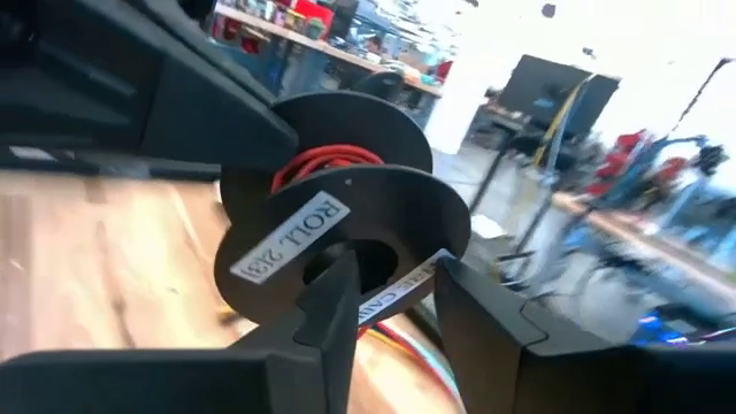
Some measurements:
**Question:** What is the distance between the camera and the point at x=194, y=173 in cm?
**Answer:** 52

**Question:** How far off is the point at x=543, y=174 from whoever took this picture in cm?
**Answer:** 247

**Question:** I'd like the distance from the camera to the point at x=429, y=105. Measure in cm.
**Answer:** 331

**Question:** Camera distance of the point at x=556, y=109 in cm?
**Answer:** 241

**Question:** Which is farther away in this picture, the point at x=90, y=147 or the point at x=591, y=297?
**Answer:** point at x=591, y=297

